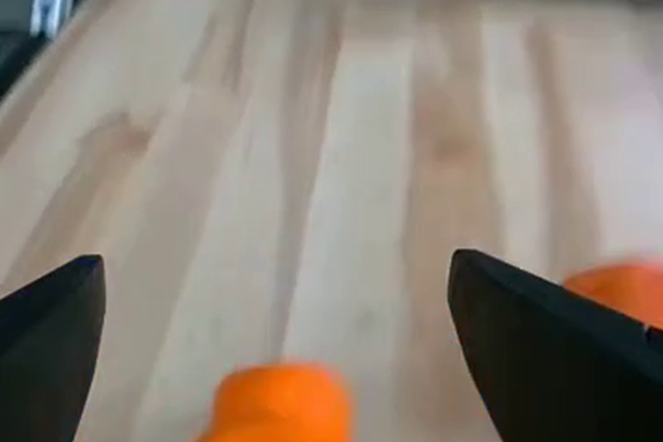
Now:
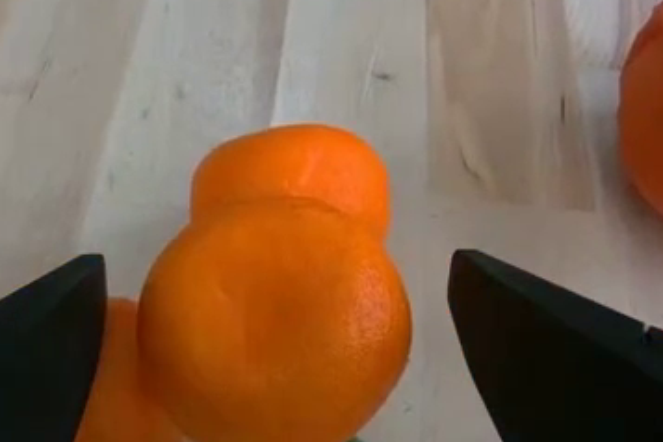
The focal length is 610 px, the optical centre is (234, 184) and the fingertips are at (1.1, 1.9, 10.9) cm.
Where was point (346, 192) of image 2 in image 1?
[317, 416]
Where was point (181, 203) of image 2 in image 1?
[206, 409]
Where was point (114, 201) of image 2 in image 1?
[162, 398]
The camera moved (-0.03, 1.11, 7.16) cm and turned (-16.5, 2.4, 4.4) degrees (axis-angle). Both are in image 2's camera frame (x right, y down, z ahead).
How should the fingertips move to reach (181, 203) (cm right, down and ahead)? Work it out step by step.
Same point in image 1: (206, 409)
Lens distortion: small
Corrected for the turn = (206, 409) rotated by (16.5, -2.4, -4.4) degrees = (192, 227)
Parallax in y = 227 - 203 = 24 px
Pixels from centre = 227 - 184 = 43 px
Depth = (focal length * move down - pixels from centre * move ahead) / parallax = (610 * 1.11 - 43 * 7.16) / 24 = (677.1 - 307.88) / 24 = 369.22 / 24 = 15.4 cm
Right of the camera = (x - centre x) * depth / focal length = (181 - 234) * 15.4 / 610 = -1.3 cm
Down from the camera = (y - centre y) * depth / focal length = (203 - 184) * 15.4 / 610 = 0.5 cm
Offset = (right, down, depth) - fingertips = (-1.3, 0.5, 15.4) - (1.1, 1.9, 10.9) = (-2.4, -1.4, 4.5) cm
Between the fingers? no
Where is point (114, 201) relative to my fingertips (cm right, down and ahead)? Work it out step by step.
Same point in image 1: (162, 398)
Lens distortion: small
Corrected for the turn = (162, 398) rotated by (16.5, -2.4, -4.4) degrees = (150, 220)
Parallax in x = 150 - 114 = 36 px
Pixels from centre = 150 - 234 = -84 px
Depth = (focal length * move right - pixels from centre * move ahead) / parallax = (610 * (-0.03) - (-84) * 7.16) / 36 = (-18.3 - (-601.44)) / 36 = 583.14 / 36 = 16.2 cm
Right of the camera = (x - centre x) * depth / focal length = (114 - 234) * 16.2 / 610 = -3.2 cm
Down from the camera = (y - centre y) * depth / focal length = (201 - 184) * 16.2 / 610 = 0.5 cm
Offset = (right, down, depth) - fingertips = (-3.2, 0.5, 16.2) - (1.1, 1.9, 10.9) = (-4.3, -1.4, 5.3) cm
Between the fingers? no
